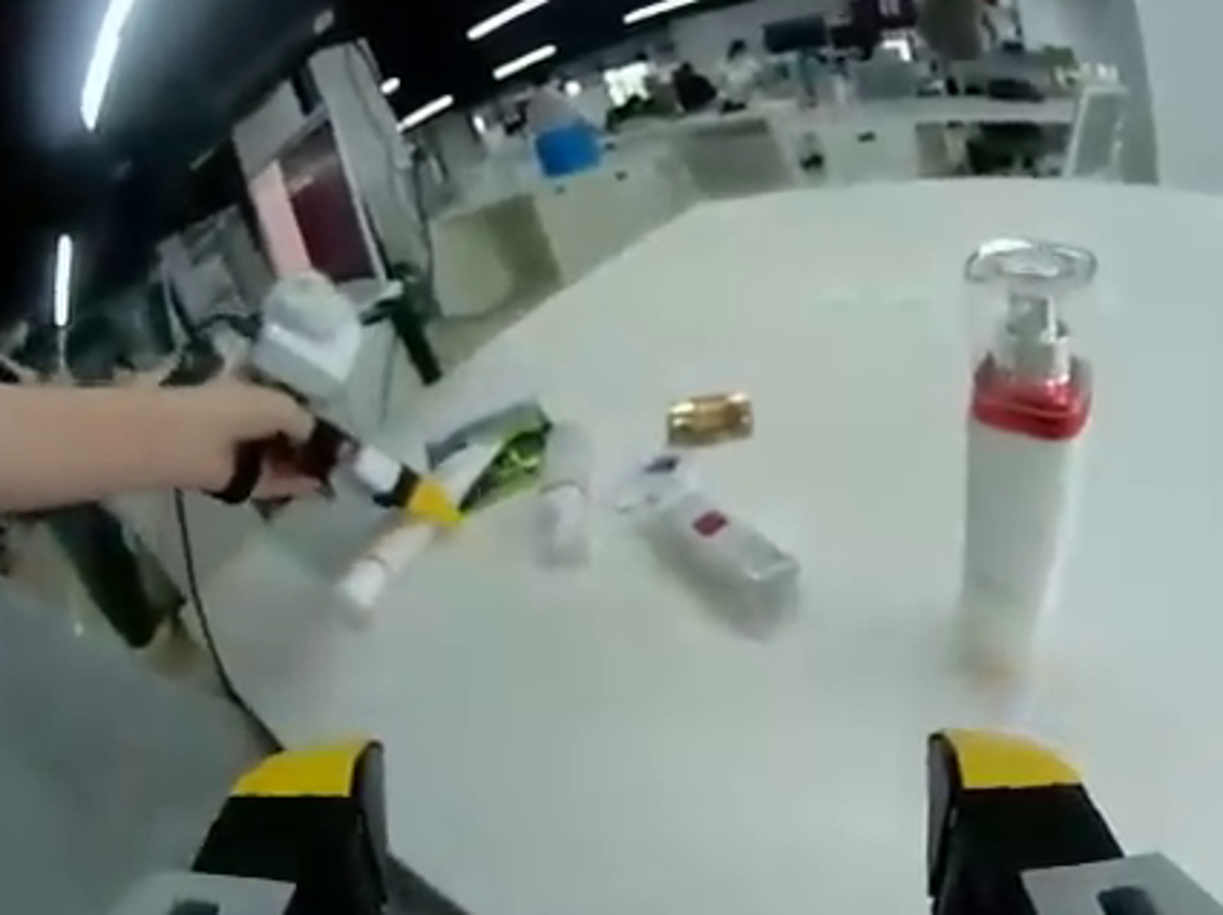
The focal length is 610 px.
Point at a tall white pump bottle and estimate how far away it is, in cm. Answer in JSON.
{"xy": [1020, 464], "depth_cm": 16.1}
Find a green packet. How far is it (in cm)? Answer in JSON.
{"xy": [507, 461], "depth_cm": 48.6}
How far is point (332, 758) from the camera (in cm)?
9.5
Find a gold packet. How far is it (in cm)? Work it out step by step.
Location: (709, 415)
Edge pixels: (664, 424), (753, 416)
Size in the image = sqrt((753 - 664)^2 + (424 - 416)^2) = 89 px
Real size: about 6.8 cm
Depth = focal length * real size / size in the image = 610 * 6.8 / 89 = 46.6 cm
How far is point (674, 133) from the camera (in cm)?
193.6
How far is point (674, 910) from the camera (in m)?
0.182
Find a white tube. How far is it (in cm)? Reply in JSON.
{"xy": [384, 568], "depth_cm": 38.6}
